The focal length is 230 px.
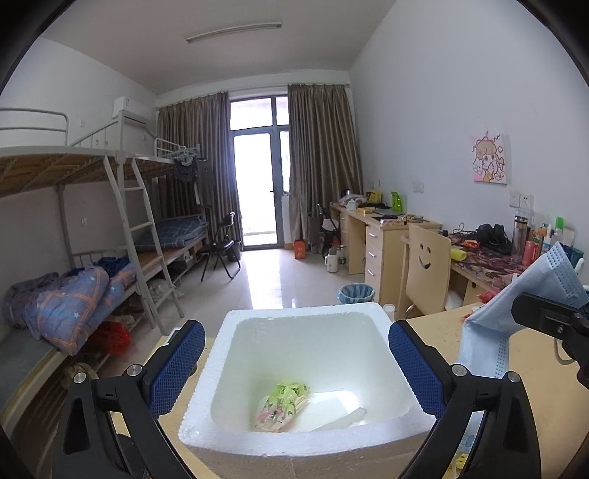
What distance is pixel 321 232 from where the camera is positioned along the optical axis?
123.06 inches

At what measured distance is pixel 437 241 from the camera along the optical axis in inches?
32.51

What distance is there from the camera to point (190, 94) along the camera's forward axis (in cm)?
284.1

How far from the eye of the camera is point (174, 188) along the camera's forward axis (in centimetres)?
326.1

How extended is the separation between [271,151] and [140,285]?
2808 mm

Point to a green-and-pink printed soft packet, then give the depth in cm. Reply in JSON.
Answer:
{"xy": [282, 405], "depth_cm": 23.0}

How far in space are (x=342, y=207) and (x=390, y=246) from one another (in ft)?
4.316

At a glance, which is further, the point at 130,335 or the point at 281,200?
the point at 281,200

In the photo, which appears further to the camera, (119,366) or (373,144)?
(373,144)

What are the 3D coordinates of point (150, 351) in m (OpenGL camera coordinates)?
(-1.092, -0.710, -1.339)

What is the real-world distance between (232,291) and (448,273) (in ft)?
6.677

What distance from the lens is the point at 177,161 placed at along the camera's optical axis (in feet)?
7.461

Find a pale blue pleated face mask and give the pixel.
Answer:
(493, 332)

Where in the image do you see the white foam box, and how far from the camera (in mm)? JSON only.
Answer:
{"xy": [206, 398], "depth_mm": 133}

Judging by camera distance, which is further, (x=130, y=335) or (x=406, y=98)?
(x=406, y=98)

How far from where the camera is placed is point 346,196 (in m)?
2.965

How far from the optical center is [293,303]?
2.054m

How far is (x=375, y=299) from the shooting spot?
1794 mm

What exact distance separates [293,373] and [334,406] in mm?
76

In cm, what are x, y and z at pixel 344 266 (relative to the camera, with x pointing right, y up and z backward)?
(60.0, -11.8, -276.3)
